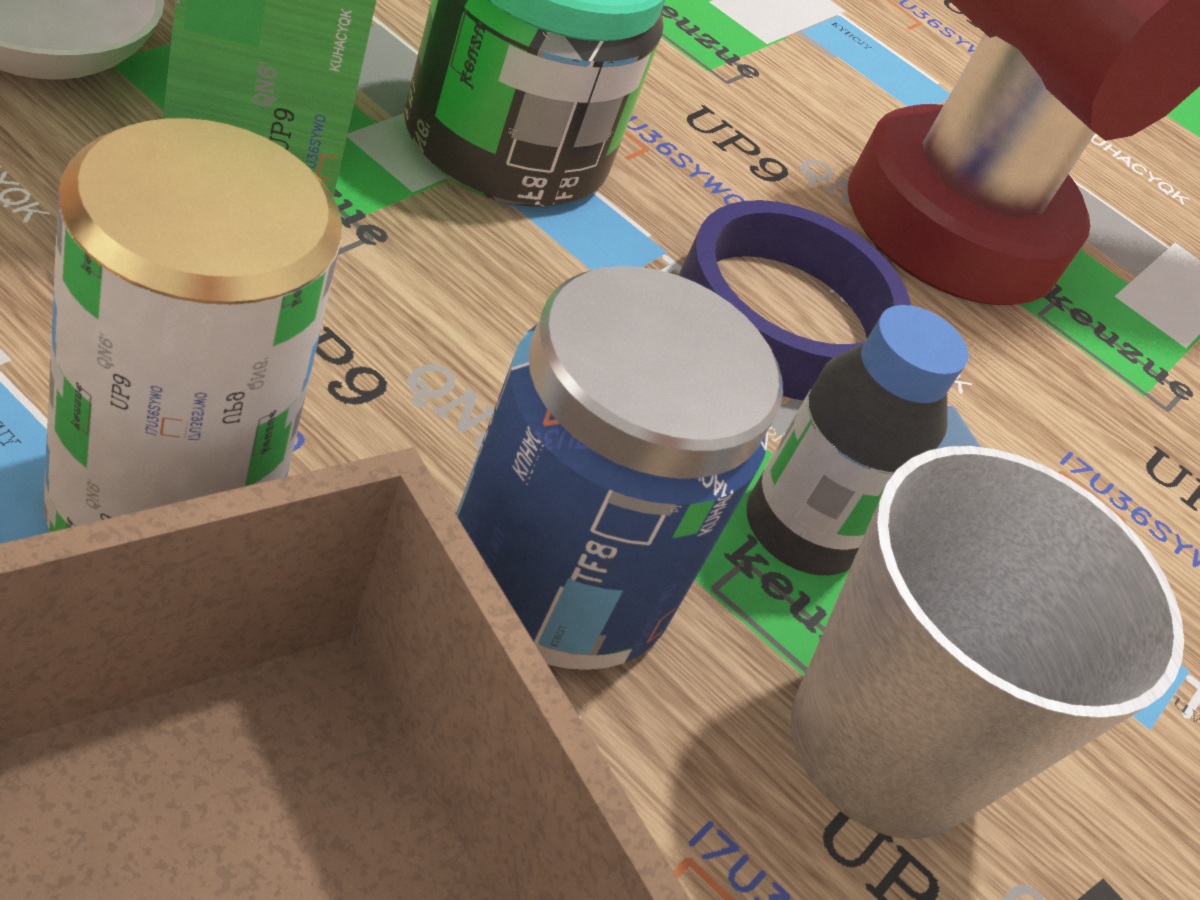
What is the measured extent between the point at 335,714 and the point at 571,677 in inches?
2.92

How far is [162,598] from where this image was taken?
35.2cm

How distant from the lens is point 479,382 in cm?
50.6

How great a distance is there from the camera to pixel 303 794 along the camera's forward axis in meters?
0.378

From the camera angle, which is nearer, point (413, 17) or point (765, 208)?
point (765, 208)

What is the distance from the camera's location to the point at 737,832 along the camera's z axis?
0.415m

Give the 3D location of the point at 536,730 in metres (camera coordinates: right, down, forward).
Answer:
(-0.015, 0.065, 0.335)

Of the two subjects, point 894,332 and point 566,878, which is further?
point 894,332

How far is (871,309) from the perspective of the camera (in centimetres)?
59.2

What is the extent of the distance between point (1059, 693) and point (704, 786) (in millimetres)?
109

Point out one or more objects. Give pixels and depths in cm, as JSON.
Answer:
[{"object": "bottle", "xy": [855, 440], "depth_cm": 44.9}, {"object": "cup", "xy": [1005, 607], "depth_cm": 44.3}]

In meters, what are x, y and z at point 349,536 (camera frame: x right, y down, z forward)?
(-0.065, 0.023, 0.375)

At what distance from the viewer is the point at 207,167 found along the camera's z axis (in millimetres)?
350

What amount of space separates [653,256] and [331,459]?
0.184m

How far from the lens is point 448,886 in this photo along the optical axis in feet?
1.225

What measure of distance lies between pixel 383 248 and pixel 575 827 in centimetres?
27.5

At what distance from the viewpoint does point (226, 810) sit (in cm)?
36.9
